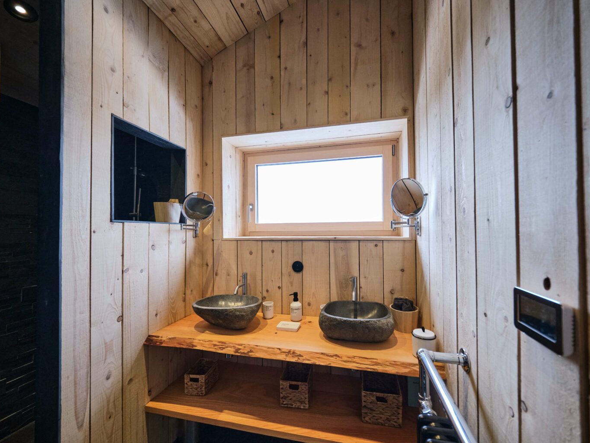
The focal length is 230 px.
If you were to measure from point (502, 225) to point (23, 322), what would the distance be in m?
2.57

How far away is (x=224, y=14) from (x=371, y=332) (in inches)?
78.0

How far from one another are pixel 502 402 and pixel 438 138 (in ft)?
2.77

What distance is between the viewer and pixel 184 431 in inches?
55.0

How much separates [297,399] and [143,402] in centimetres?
80

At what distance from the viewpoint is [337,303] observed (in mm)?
1329

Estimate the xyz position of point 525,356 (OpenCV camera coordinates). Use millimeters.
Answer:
(433, 252, 400)

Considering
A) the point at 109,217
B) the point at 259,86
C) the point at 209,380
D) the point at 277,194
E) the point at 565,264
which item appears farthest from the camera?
the point at 277,194

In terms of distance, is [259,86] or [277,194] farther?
[277,194]

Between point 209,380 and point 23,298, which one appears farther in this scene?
point 23,298

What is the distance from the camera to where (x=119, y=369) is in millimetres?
1117

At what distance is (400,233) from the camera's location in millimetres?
1512

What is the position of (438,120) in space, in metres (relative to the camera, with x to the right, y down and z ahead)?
(0.58, -0.41, 0.88)

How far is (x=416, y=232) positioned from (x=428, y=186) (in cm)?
33

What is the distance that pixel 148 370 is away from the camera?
1252mm

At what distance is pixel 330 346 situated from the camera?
1.06 metres

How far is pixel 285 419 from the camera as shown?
42.3 inches

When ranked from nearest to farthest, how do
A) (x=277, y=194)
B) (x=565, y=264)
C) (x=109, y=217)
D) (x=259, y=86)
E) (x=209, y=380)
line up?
(x=565, y=264) → (x=109, y=217) → (x=209, y=380) → (x=259, y=86) → (x=277, y=194)

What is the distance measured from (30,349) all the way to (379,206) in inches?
101

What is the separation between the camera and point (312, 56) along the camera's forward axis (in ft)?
4.81

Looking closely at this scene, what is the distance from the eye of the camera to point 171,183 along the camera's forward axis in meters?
1.55

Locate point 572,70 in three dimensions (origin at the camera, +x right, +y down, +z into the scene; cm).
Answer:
(40, -22, 31)
